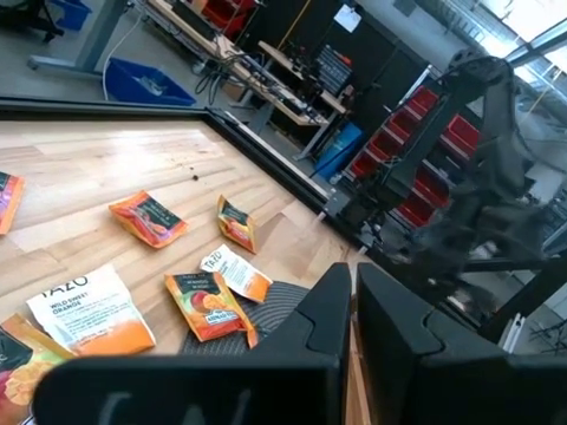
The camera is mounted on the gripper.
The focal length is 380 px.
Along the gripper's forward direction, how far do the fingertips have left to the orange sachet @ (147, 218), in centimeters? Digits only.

28.0

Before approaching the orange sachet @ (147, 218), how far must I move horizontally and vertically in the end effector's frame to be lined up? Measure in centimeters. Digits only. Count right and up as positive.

-19.3, -8.5

